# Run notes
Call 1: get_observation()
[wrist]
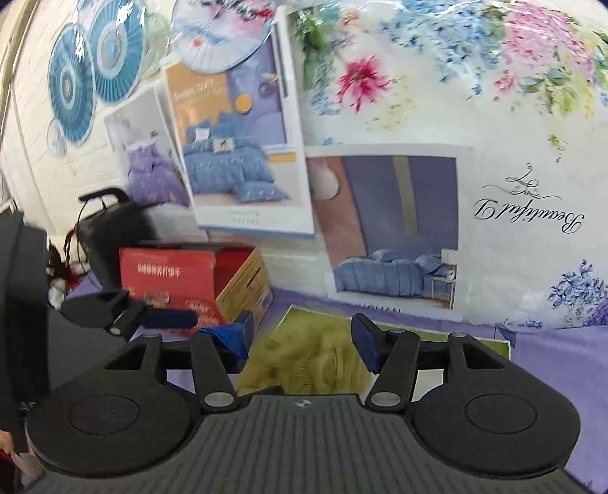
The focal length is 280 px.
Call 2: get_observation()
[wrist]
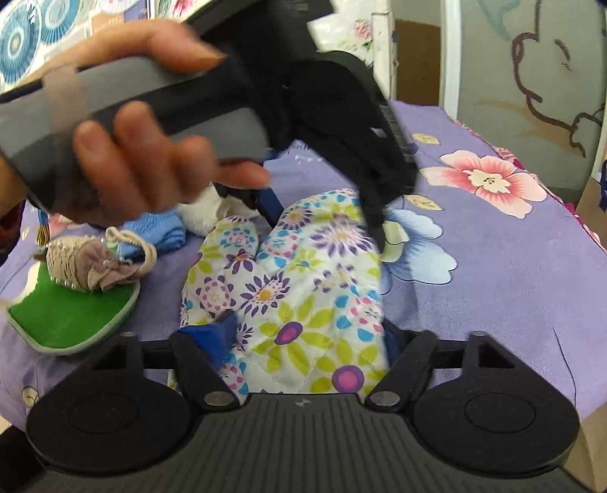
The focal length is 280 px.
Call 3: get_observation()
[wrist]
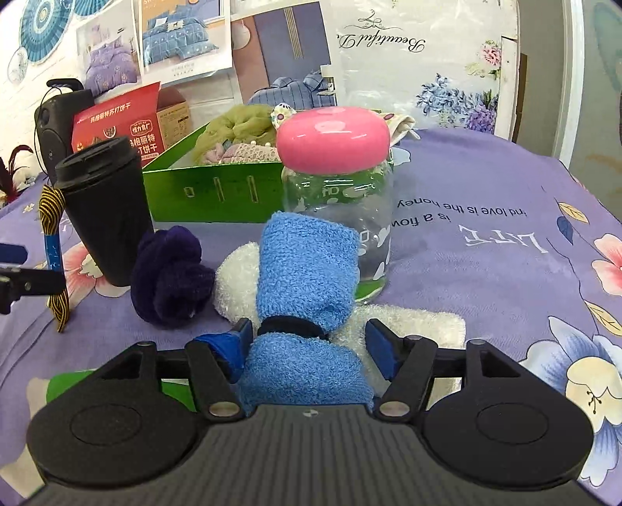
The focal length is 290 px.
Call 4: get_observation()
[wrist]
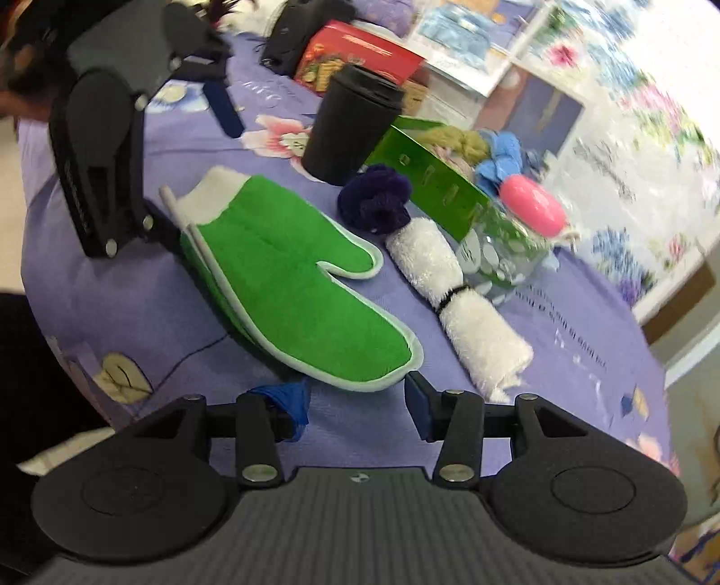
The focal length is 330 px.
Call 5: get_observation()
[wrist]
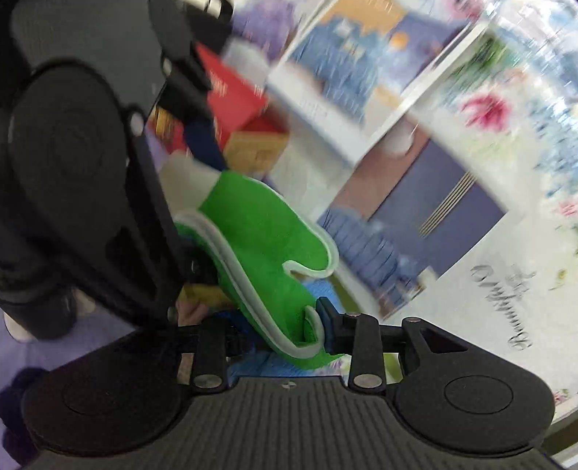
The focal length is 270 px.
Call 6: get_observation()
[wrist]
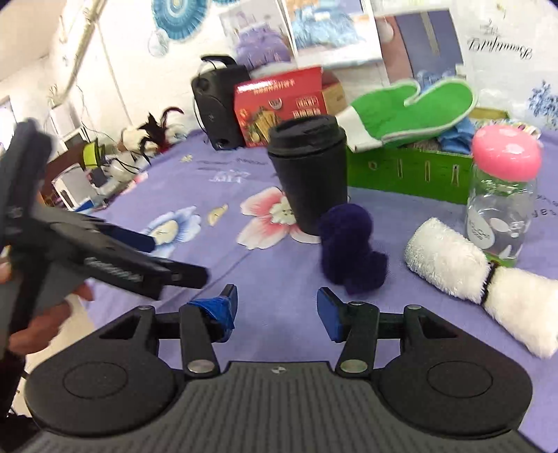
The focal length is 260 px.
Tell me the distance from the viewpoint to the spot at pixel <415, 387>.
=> 44 millimeters
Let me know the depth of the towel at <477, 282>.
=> 153 millimeters
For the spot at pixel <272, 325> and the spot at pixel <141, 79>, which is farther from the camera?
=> the spot at pixel <141, 79>
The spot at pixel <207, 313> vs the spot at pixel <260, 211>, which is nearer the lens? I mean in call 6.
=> the spot at pixel <207, 313>
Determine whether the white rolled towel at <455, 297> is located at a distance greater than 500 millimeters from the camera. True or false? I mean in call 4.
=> false
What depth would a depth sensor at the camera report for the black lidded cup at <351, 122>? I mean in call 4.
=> 290 millimeters
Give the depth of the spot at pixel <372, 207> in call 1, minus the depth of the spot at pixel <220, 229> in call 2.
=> 109 millimeters
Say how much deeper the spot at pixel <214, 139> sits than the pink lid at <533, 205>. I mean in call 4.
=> 68 millimeters
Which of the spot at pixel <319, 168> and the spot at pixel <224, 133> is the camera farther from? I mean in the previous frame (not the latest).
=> the spot at pixel <319, 168>
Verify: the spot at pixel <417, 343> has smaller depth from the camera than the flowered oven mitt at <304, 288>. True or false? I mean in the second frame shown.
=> true
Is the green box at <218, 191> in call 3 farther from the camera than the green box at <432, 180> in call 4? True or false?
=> false
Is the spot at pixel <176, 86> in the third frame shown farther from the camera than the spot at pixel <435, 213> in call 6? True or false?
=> true
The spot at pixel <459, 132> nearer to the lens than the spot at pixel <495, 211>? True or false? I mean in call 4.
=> false
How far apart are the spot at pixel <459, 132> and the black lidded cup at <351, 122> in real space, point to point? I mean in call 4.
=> 198 millimeters
